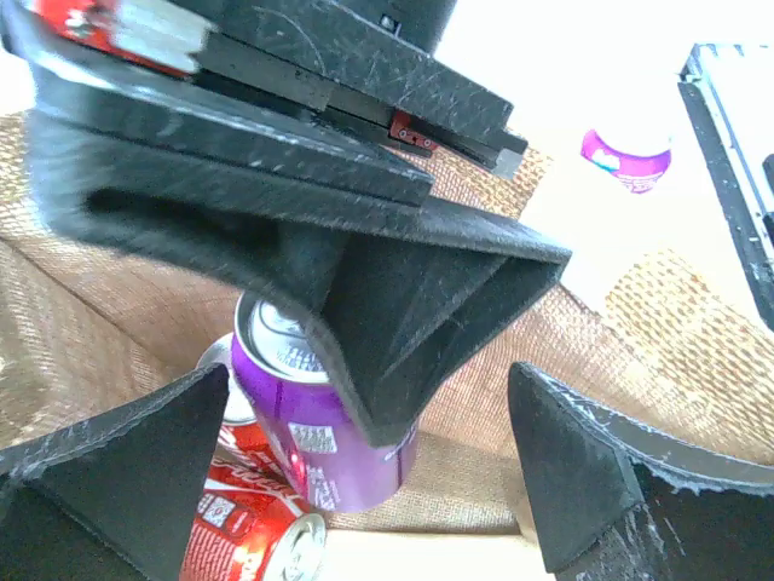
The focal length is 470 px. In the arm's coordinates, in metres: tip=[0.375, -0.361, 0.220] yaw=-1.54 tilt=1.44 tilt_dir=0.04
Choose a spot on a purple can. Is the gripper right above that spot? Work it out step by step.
Purple can: pixel (342, 475)
Spot straight below the gripper: (367, 373)
Offset right in the picture ≈ -0.013 m
Offset up in the picture ≈ -0.023 m
Picture right, in the arm's axes = (cos(yaw), sin(yaw)) = (cos(-1.54), sin(-1.54)) = (0.031, -1.000)
Picture up, in the arm's axes = (-sin(yaw), cos(yaw)) = (1.000, 0.031)
Move = offset right × picture right + offset up × picture up = -0.013 × (0.031, -1.000) + (-0.023) × (1.000, 0.031) = (-0.023, 0.012) m
Goal = tip + move = (0.375, -0.361) + (-0.023, 0.012) = (0.352, -0.349) m
Distance to move = √((-0.023)² + 0.012²) = 0.026 m
Lined up (within 0.02 m)? 0.026 ≥ 0.02, so no
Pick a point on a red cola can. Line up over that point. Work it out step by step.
Red cola can: pixel (256, 531)
Spot straight below the gripper: (367, 373)
Offset right in the picture ≈ -0.067 m
Offset up in the picture ≈ -0.029 m
Picture right, in the arm's axes = (cos(yaw), sin(yaw)) = (cos(-1.54), sin(-1.54)) = (0.031, -1.000)
Picture up, in the arm's axes = (-sin(yaw), cos(yaw)) = (1.000, 0.031)
Move = offset right × picture right + offset up × picture up = -0.067 × (0.031, -1.000) + (-0.029) × (1.000, 0.031) = (-0.031, 0.066) m
Goal = tip + move = (0.375, -0.361) + (-0.031, 0.066) = (0.344, -0.295) m
Distance to move = √((-0.031)² + 0.066²) = 0.073 m
Lined up to begin with (within 0.02 m)? 0.073 ≥ 0.02, so no
